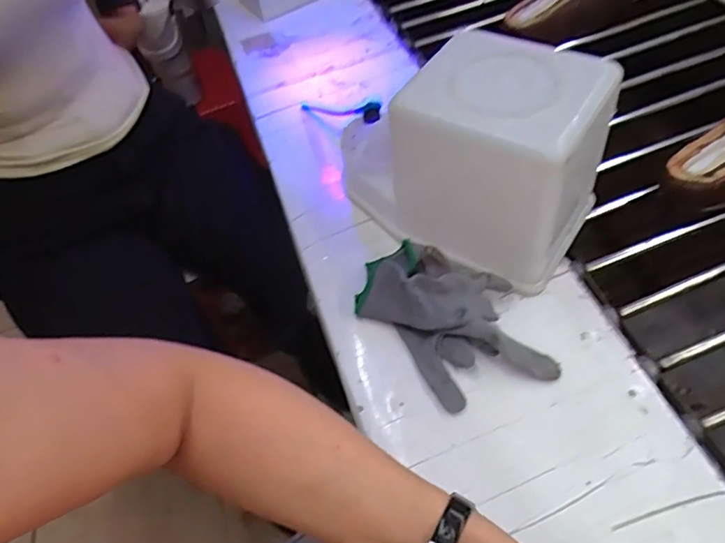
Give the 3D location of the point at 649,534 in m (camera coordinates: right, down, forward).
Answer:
(0.198, 0.182, 0.384)

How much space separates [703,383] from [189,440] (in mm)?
606

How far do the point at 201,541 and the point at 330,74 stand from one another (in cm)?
100.6

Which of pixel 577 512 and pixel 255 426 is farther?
pixel 577 512

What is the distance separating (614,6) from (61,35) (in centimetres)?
75.1

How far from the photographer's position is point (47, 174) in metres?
0.67

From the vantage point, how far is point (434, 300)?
474 mm

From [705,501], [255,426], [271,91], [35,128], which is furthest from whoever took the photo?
[271,91]

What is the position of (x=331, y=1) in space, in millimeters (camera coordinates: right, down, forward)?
(-53, -462, 947)

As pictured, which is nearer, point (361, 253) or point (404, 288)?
point (404, 288)

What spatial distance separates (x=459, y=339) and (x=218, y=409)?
0.24 metres

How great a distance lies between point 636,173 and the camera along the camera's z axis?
0.66m

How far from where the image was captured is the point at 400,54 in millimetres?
794

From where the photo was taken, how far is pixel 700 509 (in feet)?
1.28

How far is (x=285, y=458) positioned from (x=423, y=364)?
0.668ft

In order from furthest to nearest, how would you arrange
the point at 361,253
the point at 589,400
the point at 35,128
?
the point at 35,128, the point at 361,253, the point at 589,400

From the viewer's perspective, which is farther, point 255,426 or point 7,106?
point 7,106

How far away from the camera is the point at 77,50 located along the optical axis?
25.41 inches

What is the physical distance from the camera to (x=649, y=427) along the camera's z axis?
0.43m

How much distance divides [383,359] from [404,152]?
7.21 inches

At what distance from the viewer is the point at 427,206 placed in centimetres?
55.3

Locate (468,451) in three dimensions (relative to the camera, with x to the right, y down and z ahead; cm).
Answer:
(8.3, 14.0, 43.3)

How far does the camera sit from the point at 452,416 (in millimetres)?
448
